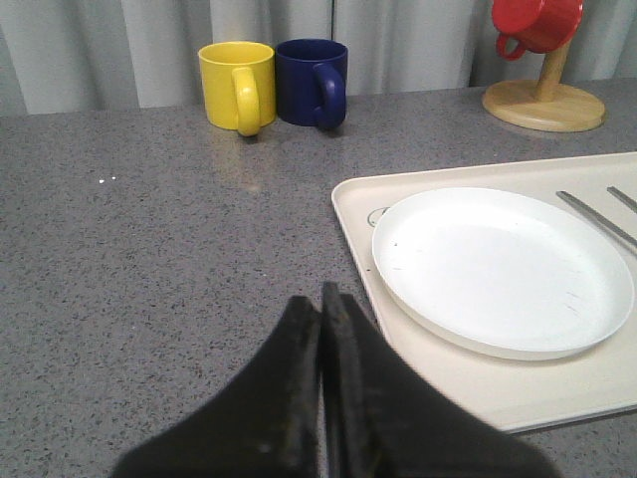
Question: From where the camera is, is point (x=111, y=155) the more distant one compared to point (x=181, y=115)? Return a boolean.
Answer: False

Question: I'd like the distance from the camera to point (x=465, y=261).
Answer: About 38.7 centimeters

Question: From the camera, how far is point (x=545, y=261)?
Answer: About 38.6 centimeters

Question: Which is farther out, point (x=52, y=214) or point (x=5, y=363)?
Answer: Point (x=52, y=214)

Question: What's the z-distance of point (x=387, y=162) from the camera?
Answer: About 52.4 centimeters

